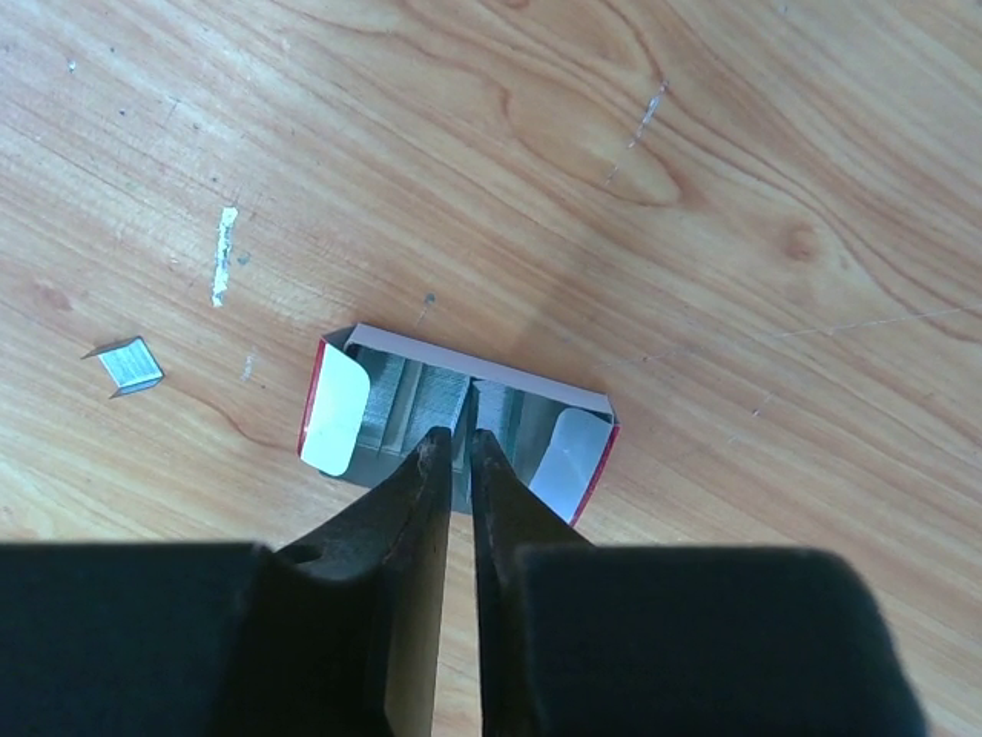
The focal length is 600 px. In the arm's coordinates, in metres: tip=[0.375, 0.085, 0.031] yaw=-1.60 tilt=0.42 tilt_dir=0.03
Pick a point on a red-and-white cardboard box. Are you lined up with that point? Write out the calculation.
Red-and-white cardboard box: pixel (384, 387)
Where the gripper would land: (464, 413)
Error right in the picture ≈ -0.018 m
Error up in the picture ≈ 0.013 m
Picture right, in the arm's axes = (cos(yaw), sin(yaw)) = (cos(-1.60), sin(-1.60)) = (-0.029, -1.000)
Picture up, in the arm's axes = (-sin(yaw), cos(yaw)) = (1.000, -0.029)
Move = error right * picture right + error up * picture up = -0.018 * (-0.029, -1.000) + 0.013 * (1.000, -0.029) = (0.014, 0.018) m
New position = tip + move = (0.375, 0.085) + (0.014, 0.018) = (0.389, 0.103) m
Distance to move = sqrt(0.014^2 + 0.018^2) = 0.023 m
Lined up (within 0.02 m)? 0.023 >= 0.02, so no
